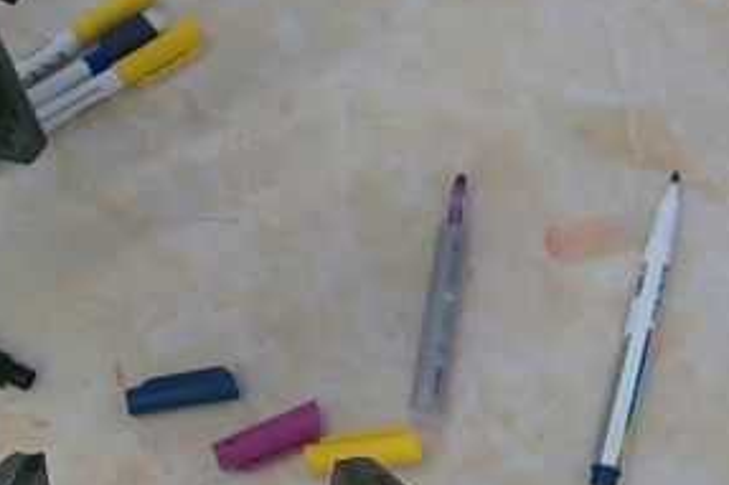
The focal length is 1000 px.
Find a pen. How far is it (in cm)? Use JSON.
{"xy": [656, 257], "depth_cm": 37.6}
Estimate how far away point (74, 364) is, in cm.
38.7
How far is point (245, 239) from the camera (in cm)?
40.0
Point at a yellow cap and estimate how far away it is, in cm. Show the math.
Pixel: (407, 453)
Opposite edges: (305, 456), (421, 444)
Size in the image = sqrt((421 - 305)^2 + (456 - 444)^2) = 117 px
True size ≈ 4.2 cm
Depth = focal length * true size / size in the image = 1000 * 4.2 / 117 = 35.9 cm
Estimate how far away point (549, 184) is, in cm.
40.0
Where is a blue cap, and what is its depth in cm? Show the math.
Pixel: (209, 384)
Opposite edges: (125, 400), (238, 381)
Size in the image = sqrt((238 - 125)^2 + (400 - 381)^2) = 115 px
True size ≈ 4.2 cm
Depth = focal length * true size / size in the image = 1000 * 4.2 / 115 = 36.5 cm
